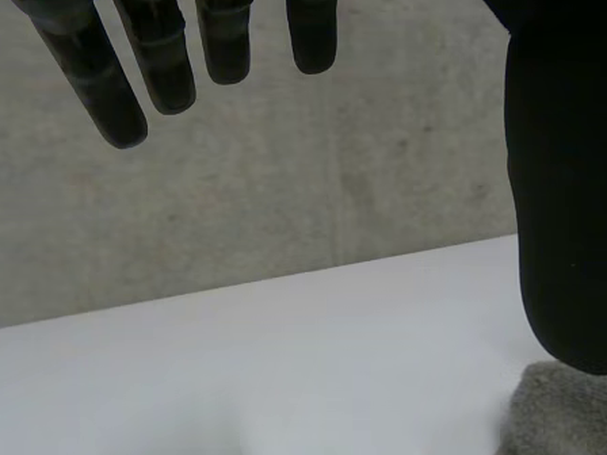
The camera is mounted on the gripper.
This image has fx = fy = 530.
The point at (488, 263) — depth? Answer in a sentence.
As far as I can tell, the point at (488, 263) is 26.0 inches from the camera.

For this image, determine the depth of the point at (416, 207). Answer in a sentence.
The estimated depth of the point at (416, 207) from the camera is 28.8 inches.

is the point at (244, 291) closer than 10 inches to the camera
(Y/N)
N

The point at (244, 141) vs the point at (451, 410), which is nearer the lens? Answer in a sentence.
In the depth comparison of the point at (244, 141) and the point at (451, 410), the closer one is the point at (451, 410).

What's the range from the camera to the point at (254, 119)? Answer in a sentence.
The range from the camera to the point at (254, 119) is 26.0 inches.

Report the depth value at the point at (363, 61). Answer in a sentence.
In this image, the depth of the point at (363, 61) is roughly 26.5 inches.

How far does the point at (488, 263) sit from the point at (451, 410)? Answer in a sentence.
The segment joining the point at (451, 410) and the point at (488, 263) has a length of 13.1 inches.

